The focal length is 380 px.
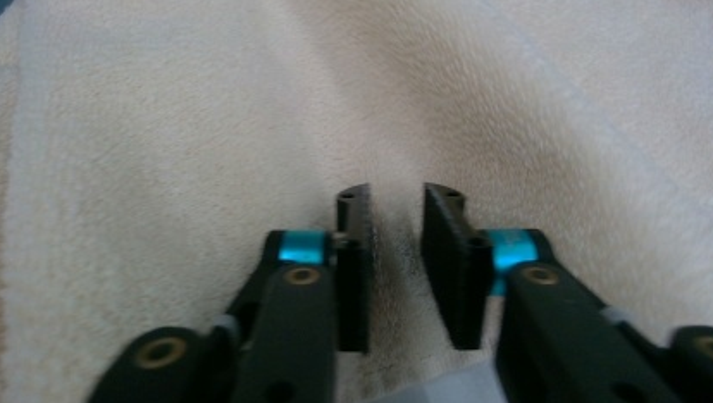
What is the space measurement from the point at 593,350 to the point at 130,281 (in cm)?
12.0

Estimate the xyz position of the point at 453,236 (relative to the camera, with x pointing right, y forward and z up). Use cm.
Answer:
(2.2, 8.3, -0.8)

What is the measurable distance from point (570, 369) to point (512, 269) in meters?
0.025

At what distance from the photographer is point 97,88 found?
0.544 feet

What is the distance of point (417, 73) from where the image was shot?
170 millimetres

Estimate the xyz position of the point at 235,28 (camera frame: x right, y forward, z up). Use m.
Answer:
(-0.059, 0.182, 0.084)

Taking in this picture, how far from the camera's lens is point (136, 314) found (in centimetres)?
10.5

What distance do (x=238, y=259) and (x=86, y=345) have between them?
0.046 meters

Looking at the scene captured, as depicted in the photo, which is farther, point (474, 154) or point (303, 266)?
point (474, 154)

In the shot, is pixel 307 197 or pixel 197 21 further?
pixel 197 21

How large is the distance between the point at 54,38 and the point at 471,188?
0.197 m

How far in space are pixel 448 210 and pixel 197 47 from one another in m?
0.152

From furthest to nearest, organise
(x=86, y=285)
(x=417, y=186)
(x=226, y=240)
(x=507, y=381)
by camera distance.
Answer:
1. (x=417, y=186)
2. (x=226, y=240)
3. (x=86, y=285)
4. (x=507, y=381)

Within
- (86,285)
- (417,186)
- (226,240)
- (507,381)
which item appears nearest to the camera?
(507,381)

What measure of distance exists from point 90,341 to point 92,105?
4.36 inches

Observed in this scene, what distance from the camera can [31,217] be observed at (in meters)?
0.122

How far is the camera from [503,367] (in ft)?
0.229

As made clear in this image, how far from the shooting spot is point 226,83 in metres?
0.176

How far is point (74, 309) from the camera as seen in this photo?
0.347 ft

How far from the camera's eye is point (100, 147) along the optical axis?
0.150m

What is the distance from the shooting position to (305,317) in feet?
0.202

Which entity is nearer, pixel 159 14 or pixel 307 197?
pixel 307 197

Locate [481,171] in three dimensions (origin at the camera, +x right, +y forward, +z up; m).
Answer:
(0.052, 0.155, 0.013)
